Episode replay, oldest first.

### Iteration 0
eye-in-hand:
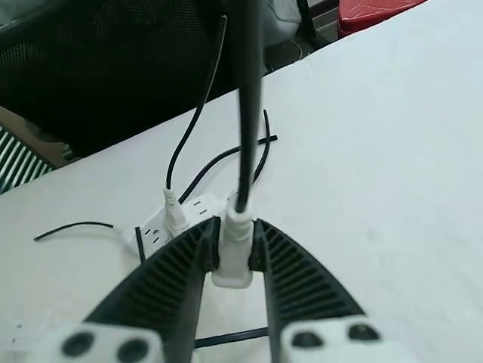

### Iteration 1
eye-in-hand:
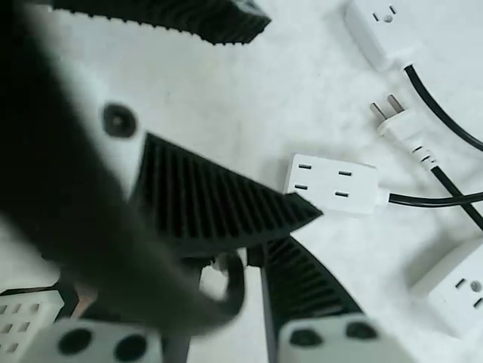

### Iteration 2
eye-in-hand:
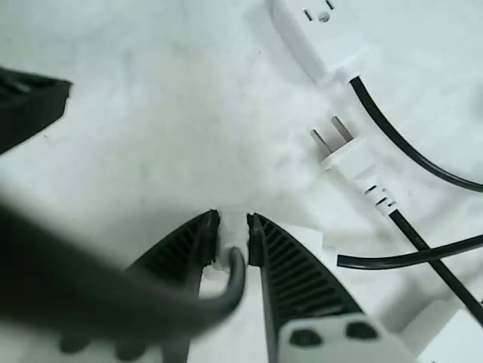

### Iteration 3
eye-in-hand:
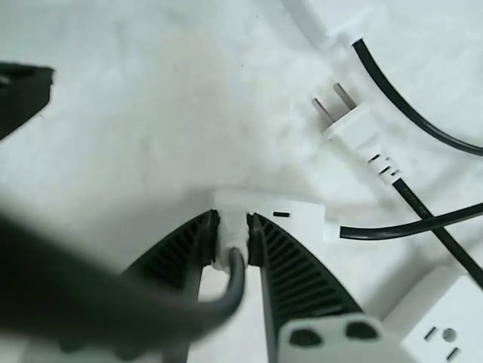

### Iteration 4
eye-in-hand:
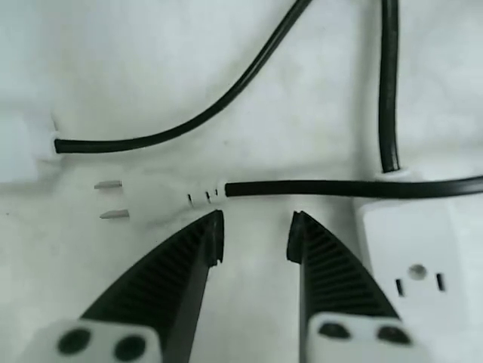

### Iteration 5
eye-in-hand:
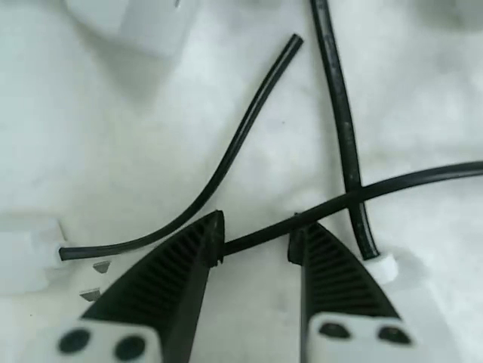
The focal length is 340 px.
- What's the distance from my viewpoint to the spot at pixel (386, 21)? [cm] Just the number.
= 9.9
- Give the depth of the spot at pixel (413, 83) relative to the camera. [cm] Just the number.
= 10.1
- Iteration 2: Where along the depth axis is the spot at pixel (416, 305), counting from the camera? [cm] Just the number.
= 16.0
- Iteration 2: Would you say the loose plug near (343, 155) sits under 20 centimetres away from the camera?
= Yes
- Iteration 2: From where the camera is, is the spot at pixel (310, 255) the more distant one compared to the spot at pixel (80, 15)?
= No
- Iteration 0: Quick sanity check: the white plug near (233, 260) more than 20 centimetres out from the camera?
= No
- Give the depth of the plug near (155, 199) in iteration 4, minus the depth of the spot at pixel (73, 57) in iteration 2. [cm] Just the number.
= -5.0
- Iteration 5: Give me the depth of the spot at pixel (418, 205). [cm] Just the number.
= 10.9
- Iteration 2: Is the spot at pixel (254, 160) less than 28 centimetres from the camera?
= Yes
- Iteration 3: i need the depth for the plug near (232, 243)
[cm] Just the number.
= 11.9
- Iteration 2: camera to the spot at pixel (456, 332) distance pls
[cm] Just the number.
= 13.9
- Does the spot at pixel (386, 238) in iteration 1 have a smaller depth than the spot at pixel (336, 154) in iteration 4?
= No
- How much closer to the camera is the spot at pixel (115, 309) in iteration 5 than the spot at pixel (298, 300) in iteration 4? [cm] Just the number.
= 6.0
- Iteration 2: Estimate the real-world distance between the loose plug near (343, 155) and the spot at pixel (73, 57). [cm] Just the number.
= 14.6
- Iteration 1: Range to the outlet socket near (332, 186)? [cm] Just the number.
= 18.3
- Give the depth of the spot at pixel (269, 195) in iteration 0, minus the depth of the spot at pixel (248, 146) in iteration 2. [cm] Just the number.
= 12.8
